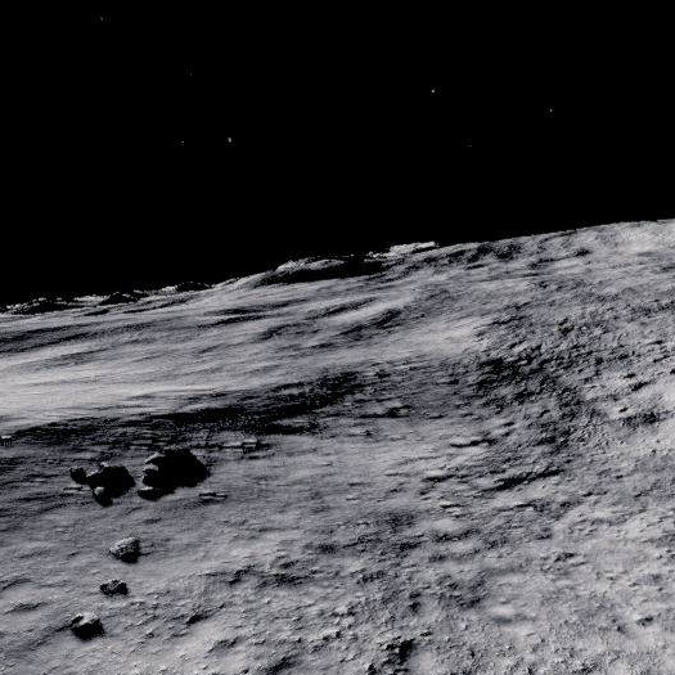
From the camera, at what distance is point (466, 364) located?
1450 inches

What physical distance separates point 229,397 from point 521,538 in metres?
21.3

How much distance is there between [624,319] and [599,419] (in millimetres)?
28612

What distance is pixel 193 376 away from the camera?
125ft

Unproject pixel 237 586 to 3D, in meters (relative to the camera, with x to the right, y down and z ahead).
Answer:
(-2.32, 5.74, 9.63)

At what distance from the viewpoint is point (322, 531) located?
1273cm

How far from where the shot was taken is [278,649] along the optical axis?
7.76 metres

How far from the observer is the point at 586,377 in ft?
100

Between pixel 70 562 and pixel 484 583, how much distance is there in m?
10.0

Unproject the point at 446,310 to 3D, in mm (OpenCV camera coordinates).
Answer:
(17307, -4278, 65636)

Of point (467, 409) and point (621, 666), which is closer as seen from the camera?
point (621, 666)

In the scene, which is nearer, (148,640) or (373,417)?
(148,640)

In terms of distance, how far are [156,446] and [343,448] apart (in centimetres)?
887

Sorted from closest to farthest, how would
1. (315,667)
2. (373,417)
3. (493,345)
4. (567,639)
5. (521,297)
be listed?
(315,667), (567,639), (373,417), (493,345), (521,297)

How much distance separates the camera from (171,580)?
381 inches

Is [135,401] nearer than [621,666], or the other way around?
[621,666]

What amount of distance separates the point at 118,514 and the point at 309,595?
22.3 ft

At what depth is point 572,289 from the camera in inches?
2588

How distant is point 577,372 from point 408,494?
22511mm

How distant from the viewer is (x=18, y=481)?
14091 millimetres

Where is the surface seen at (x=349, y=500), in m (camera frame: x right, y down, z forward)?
(0.41, 5.91, 15.12)

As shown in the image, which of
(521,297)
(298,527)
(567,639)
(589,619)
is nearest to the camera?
(567,639)

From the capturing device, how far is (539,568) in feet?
36.5
